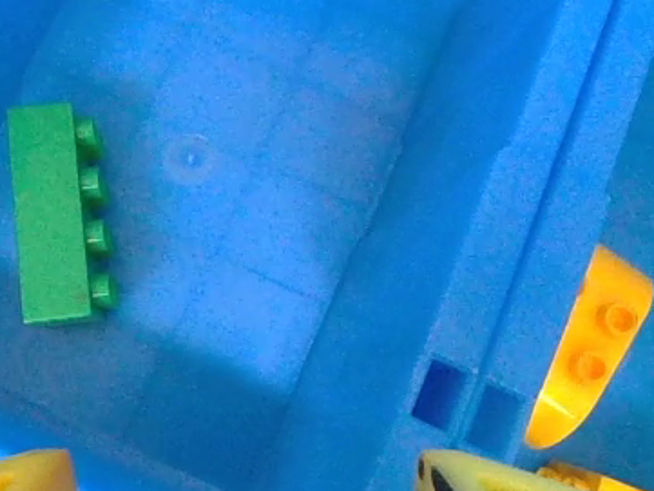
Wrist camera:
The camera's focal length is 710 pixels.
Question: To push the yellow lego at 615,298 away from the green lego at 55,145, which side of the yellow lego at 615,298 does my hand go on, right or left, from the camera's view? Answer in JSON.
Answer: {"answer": "left"}

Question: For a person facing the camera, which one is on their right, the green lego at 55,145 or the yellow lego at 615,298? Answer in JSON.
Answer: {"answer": "the green lego"}

